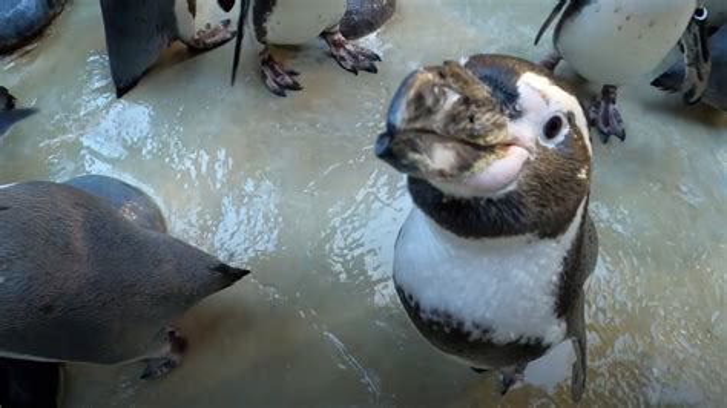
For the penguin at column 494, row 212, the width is twenty centimetres.
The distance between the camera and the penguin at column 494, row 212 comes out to one hundred thirty-nine centimetres.
